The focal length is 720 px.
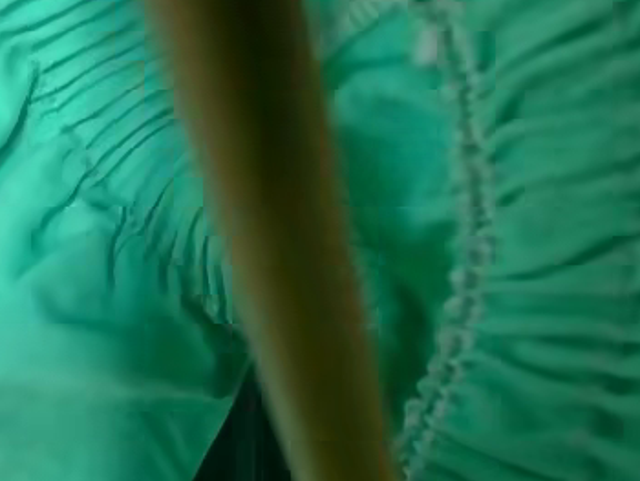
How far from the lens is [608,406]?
0.254 ft

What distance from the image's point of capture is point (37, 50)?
0.10 metres

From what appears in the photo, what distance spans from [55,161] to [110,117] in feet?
0.03

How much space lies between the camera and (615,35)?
0.303 feet

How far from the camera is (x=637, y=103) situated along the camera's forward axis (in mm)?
92

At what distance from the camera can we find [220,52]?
0.346ft

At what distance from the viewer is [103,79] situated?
0.337 ft

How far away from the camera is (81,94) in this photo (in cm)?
10.3

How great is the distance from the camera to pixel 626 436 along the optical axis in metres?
0.07

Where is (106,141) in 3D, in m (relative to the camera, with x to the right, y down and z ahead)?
(-0.031, -0.014, 0.103)

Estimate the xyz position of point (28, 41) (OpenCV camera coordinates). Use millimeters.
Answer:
(-42, -29, 102)

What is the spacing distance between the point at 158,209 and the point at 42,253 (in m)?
0.02
